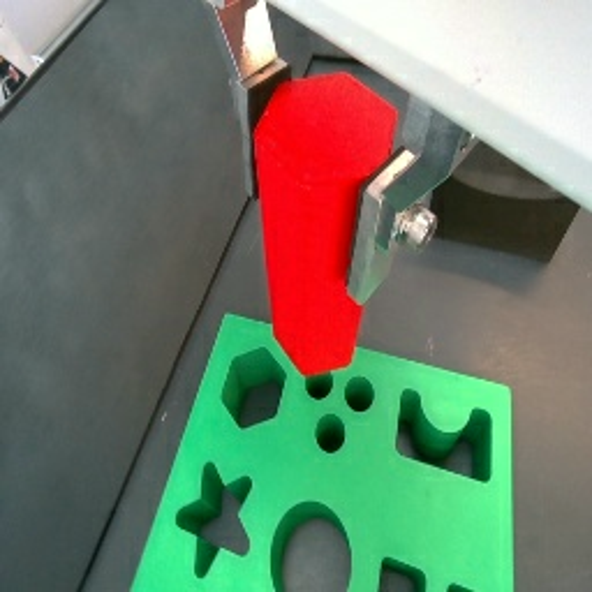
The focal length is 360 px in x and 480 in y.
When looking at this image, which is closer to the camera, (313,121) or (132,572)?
(313,121)

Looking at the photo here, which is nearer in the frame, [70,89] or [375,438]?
[375,438]

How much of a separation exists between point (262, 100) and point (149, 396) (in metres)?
0.27

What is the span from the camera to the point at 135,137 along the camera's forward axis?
0.36 metres

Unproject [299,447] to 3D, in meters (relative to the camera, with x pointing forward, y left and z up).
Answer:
(0.263, -0.008, -0.081)

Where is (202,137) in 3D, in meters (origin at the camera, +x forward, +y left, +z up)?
(0.413, 0.099, 0.138)

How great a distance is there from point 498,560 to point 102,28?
0.47 metres

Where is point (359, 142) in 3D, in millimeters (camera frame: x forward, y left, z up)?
(121, -24, 39)

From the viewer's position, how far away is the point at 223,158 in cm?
42.7

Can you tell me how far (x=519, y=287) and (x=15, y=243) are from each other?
44.9cm

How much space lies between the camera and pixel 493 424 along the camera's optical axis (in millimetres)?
250

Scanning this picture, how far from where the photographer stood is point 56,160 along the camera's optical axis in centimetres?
31.9

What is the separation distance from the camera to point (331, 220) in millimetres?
124

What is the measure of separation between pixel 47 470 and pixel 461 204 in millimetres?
401

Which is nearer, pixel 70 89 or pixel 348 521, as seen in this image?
pixel 348 521

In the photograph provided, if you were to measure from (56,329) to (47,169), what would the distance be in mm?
106

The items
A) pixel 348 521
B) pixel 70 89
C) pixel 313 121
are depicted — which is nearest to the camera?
pixel 313 121

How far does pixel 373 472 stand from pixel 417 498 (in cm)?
3.0

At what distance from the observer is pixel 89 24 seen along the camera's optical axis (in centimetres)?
35.6

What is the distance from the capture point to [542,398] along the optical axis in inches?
11.82

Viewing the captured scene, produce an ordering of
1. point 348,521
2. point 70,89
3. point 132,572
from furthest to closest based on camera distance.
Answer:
1. point 70,89
2. point 132,572
3. point 348,521

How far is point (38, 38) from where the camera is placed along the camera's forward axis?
0.78 m

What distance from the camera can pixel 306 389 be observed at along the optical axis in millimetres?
286
